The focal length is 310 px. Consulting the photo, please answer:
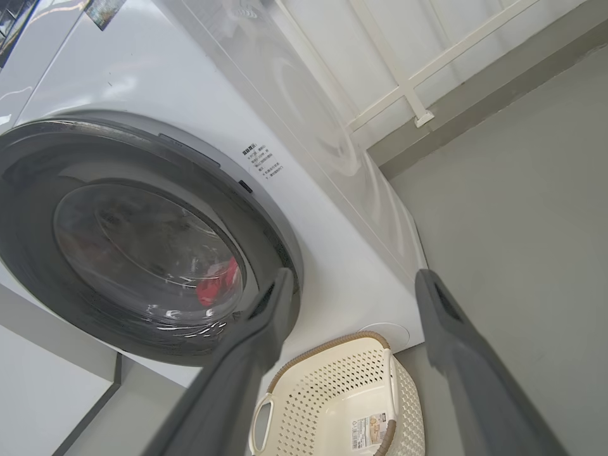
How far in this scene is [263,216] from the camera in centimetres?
40.1

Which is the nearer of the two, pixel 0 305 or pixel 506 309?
pixel 506 309

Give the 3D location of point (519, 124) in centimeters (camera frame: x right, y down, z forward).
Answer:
(68.3, -33.5, 93.4)

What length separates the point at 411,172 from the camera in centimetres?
119.7

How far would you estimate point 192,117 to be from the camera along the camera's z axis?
0.398 m

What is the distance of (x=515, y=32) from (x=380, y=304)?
50.83 inches

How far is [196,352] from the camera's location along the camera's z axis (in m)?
0.613

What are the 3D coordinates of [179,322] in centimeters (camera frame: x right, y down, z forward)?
(-24.5, 18.8, 63.1)

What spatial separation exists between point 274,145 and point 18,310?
6.266 feet

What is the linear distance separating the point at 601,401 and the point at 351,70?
1296mm

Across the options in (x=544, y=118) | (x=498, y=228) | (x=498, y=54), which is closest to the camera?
(x=498, y=228)

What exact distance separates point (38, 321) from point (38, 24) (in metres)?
1.818

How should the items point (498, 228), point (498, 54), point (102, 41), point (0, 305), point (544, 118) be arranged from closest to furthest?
point (102, 41)
point (498, 228)
point (544, 118)
point (498, 54)
point (0, 305)

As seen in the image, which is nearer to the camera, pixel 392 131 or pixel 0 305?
pixel 392 131

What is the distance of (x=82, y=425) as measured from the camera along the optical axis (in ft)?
5.483

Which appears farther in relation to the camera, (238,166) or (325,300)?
(325,300)

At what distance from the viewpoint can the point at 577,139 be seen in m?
0.714

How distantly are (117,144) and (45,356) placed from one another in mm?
1782

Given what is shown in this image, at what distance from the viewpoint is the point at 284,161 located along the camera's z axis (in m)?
0.412

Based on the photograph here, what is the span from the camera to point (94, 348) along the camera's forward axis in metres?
1.758

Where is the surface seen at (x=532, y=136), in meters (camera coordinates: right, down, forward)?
(0.663, -0.271, 0.846)

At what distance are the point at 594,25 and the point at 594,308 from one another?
1.010m

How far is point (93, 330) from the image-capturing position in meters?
0.619
